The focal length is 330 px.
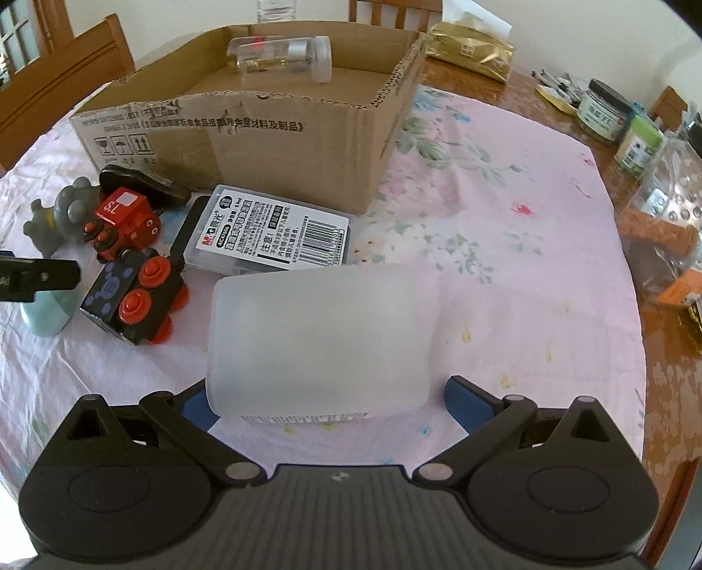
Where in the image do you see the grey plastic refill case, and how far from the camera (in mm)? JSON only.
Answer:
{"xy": [272, 233], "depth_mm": 169}

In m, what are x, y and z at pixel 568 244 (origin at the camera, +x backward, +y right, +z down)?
(-0.199, 0.170, -0.043)

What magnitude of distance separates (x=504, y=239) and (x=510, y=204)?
0.138 feet

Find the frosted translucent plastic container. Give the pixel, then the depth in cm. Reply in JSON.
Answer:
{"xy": [318, 342], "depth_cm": 11.4}

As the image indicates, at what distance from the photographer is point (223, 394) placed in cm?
10.5

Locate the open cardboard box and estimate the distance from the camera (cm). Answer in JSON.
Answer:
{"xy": [281, 132], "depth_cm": 15.2}

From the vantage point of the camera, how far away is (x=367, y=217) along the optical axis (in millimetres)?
200

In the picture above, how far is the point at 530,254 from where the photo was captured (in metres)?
0.192

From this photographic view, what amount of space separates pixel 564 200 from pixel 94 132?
0.388 metres

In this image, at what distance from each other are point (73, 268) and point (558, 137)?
0.470m

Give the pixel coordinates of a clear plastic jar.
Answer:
[285, 57]

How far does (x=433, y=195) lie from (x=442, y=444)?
0.528 ft

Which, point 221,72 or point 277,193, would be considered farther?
point 221,72

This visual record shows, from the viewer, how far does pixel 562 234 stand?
0.204 meters

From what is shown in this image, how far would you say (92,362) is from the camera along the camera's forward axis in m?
0.148

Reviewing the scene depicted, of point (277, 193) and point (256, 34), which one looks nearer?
point (277, 193)

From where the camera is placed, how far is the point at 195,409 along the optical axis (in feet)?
0.324

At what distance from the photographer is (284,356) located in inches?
4.38

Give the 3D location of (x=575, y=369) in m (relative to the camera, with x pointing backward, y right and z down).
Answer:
(-0.152, 0.137, 0.040)

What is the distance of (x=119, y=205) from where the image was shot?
0.172m
